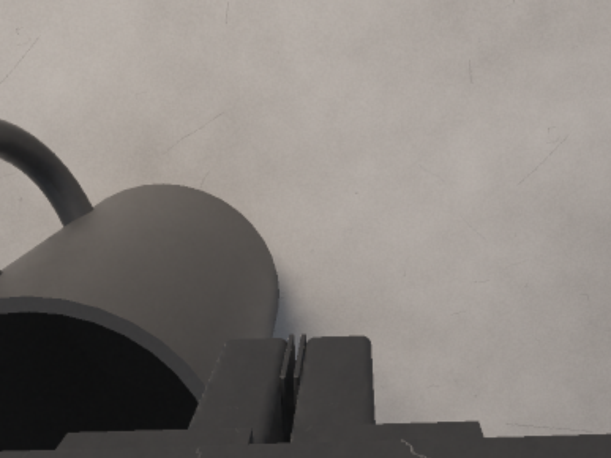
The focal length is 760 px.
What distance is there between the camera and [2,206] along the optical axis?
254 millimetres

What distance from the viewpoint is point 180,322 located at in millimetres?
156

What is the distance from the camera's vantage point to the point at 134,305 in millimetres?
150

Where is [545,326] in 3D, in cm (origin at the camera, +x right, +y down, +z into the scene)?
(8.3, 3.4, 25.7)

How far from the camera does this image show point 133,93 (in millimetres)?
244

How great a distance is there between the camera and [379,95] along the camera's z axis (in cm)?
24.0

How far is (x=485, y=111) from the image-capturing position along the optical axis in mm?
240

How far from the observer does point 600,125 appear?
240mm

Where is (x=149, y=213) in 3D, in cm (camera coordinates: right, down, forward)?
(-4.2, -0.4, 21.0)

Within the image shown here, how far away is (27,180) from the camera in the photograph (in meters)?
0.252
